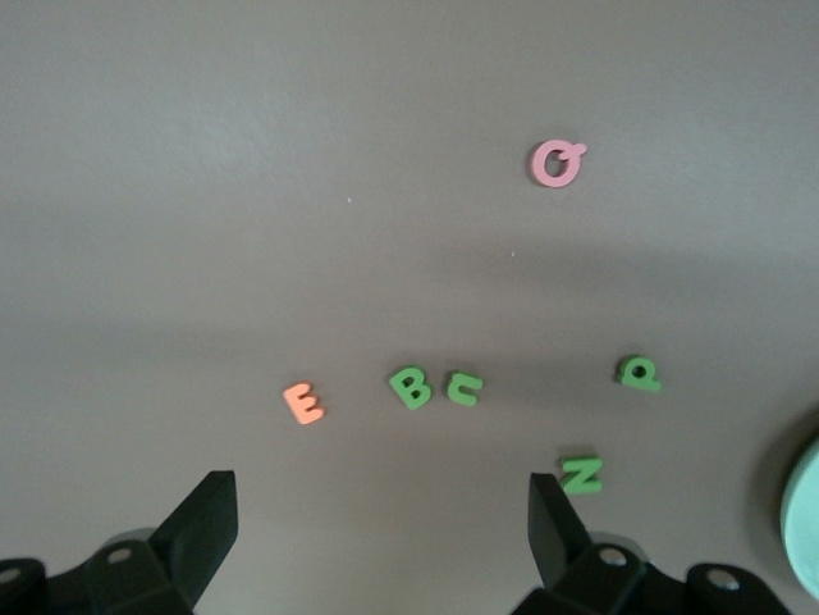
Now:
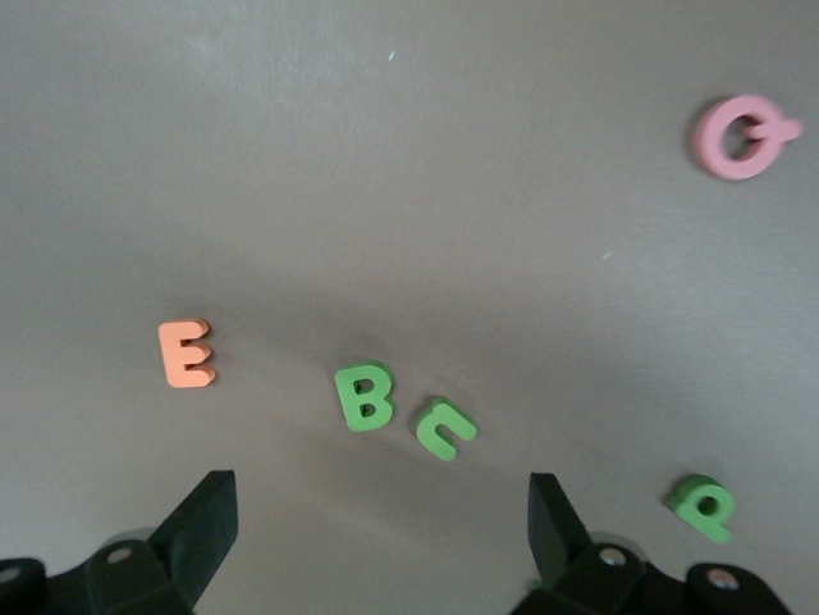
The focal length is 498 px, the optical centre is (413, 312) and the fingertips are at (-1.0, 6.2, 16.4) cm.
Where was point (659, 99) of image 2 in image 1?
[503, 157]
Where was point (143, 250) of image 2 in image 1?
[259, 355]
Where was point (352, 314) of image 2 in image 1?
[386, 344]
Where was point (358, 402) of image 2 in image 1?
[409, 391]
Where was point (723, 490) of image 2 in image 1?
[644, 358]
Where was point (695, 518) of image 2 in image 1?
[634, 381]
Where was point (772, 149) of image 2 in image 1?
[575, 162]
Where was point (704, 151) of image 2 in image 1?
[539, 176]
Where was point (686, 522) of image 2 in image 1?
[630, 386]
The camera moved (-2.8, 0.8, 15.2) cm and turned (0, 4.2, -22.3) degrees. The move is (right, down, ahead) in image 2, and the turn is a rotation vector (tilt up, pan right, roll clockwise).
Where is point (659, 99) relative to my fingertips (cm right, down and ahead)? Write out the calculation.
In image 1: (503, 157)
Lens distortion: small
Corrected for the turn = (503, 157) rotated by (0, -4.2, 22.3) degrees = (518, 197)
Shift in x = 518 − 659 = -141 px
Pixels from centre = 518 − 413 = 105 px
Depth = (focal length × move right − pixels from centre × move ahead) ÷ shift = (498 × (-2.8) − 105 × 15.2) ÷ (-141) = (-1394.4 − 1596) ÷ (-141) = -2990.4 ÷ (-141) = 21.2 cm
Right of the camera ≈ 10.6 cm
Down from the camera ≈ -9.2 cm
Offset = (right, down, depth) − fingertips = (10.6, -9.2, 21.2) − (-1.0, 6.2, 16.4) = (11.6, -15.4, 4.8) cm
Is that point where the fingertips would close? no
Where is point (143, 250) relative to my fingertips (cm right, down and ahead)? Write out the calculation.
In image 1: (259, 355)
Lens distortion: small
Corrected for the turn = (259, 355) rotated by (0, -4.2, 22.3) degrees = (214, 286)
Shift in x = 214 − 143 = 71 px
Pixels from centre = 214 − 413 = -199 px
Depth = (focal length × move right − pixels from centre × move ahead) ÷ shift = (498 × (-2.8) − (-199) × 15.2) ÷ 71 = (-1394.4 − (-3024.8)) ÷ 71 = 1630.4 ÷ 71 = 23.0 cm
Right of the camera = (x − centre x) × depth ÷ focal length = (143 − 413) × 23.0 ÷ 498 = -12.5 cm
Down from the camera = (y − centre y) × depth ÷ focal length = (250 − 312) × 23.0 ÷ 498 = -2.9 cm
Offset = (right, down, depth) − fingertips = (-12.5, -2.9, 23.0) − (-1.0, 6.2, 16.4) = (-11.5, -9.1, 6.6) cm
Is that point where the fingertips would close? no
